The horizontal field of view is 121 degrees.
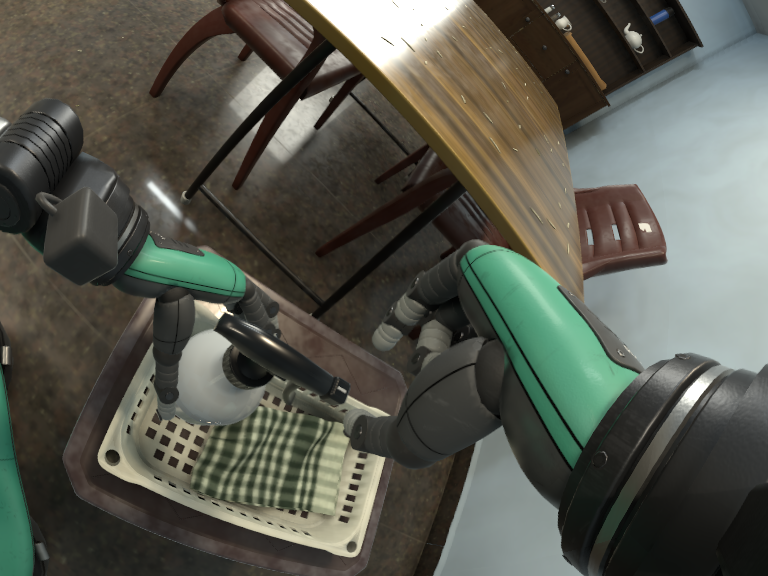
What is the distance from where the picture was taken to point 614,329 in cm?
113.0

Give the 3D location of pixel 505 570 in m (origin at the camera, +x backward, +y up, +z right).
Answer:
(-0.777, -0.805, 0.346)

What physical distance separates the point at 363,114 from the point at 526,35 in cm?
142.0

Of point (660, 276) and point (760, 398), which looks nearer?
point (760, 398)

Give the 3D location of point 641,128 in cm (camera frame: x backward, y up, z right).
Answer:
(-183.5, 106.3, 171.6)

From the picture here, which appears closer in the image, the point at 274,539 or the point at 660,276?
the point at 274,539

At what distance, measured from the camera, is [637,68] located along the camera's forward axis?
2010 mm

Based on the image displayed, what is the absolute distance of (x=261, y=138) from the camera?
85.3 cm

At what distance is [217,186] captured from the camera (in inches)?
38.89

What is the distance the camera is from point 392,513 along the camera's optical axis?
3.281ft

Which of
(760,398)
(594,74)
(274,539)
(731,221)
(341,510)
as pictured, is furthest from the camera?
(594,74)

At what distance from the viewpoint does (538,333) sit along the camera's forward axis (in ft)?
0.283

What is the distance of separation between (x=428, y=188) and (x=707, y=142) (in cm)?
171.7

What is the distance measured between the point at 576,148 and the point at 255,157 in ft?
7.985

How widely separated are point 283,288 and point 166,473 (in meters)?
0.776

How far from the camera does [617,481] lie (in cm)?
4.9

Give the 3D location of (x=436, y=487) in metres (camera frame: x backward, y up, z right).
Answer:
(-1.153, -0.711, 0.187)

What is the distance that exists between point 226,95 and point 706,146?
223.5 centimetres

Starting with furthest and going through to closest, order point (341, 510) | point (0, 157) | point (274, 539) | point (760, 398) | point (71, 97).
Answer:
point (71, 97), point (341, 510), point (274, 539), point (0, 157), point (760, 398)

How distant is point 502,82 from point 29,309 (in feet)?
3.861

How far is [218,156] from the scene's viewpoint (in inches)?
28.69

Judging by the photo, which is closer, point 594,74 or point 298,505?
point 298,505

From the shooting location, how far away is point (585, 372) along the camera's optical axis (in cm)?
7.2
